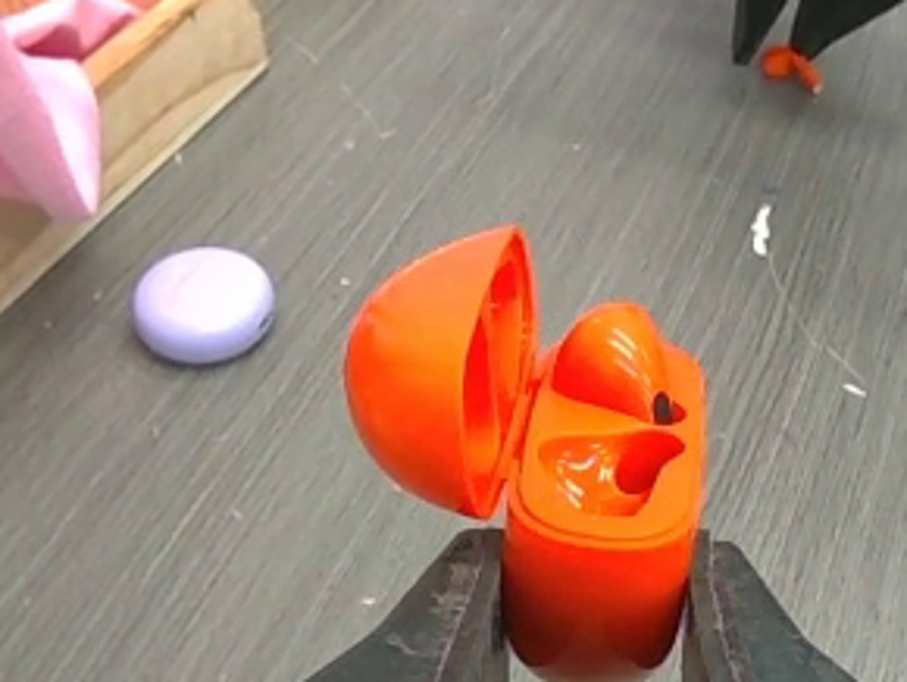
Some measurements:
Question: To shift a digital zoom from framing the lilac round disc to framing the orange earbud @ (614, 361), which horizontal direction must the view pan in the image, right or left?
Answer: right

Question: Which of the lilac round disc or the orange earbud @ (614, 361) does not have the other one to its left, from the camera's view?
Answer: the lilac round disc

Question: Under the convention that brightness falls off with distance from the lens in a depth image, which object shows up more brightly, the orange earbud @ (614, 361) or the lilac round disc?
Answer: the orange earbud

